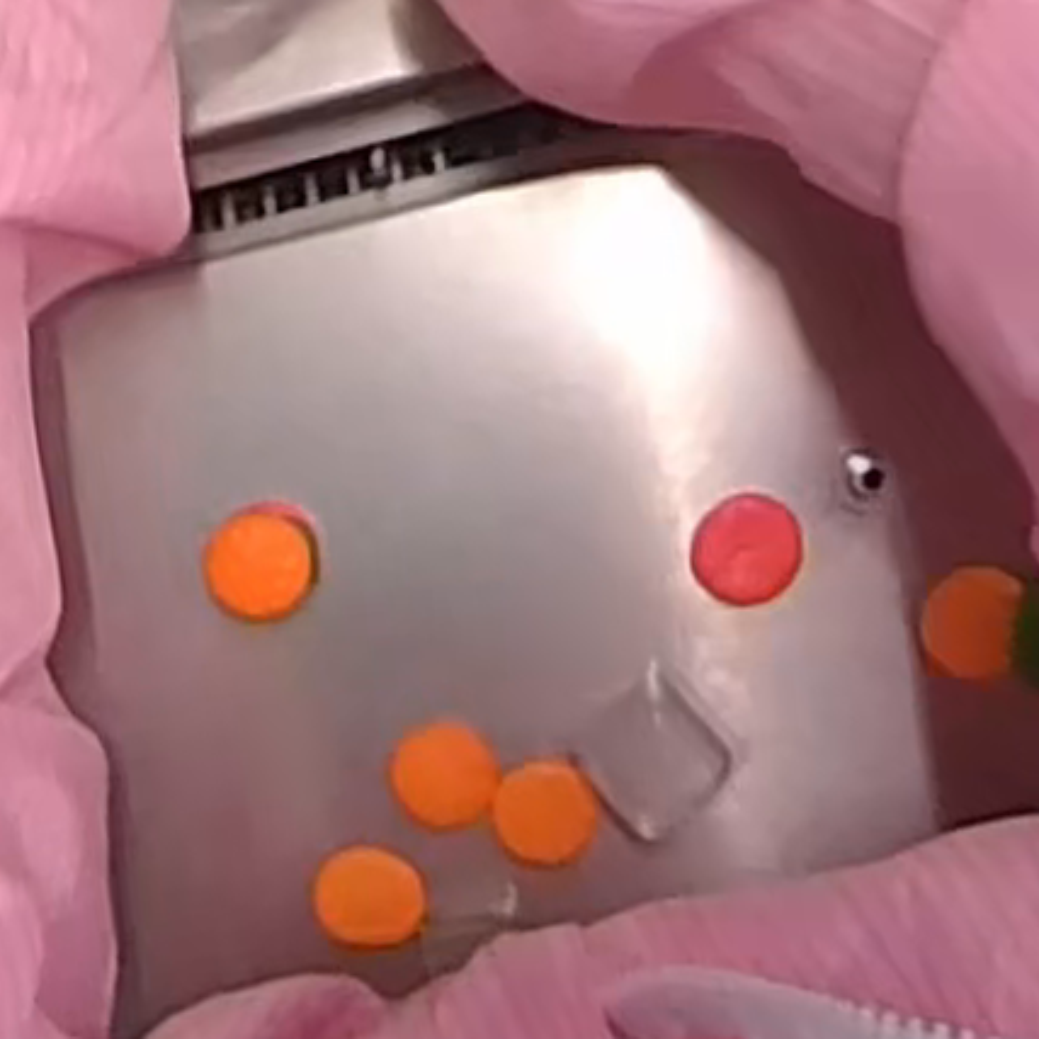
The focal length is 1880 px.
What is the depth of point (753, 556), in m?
0.502
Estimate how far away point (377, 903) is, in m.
0.521
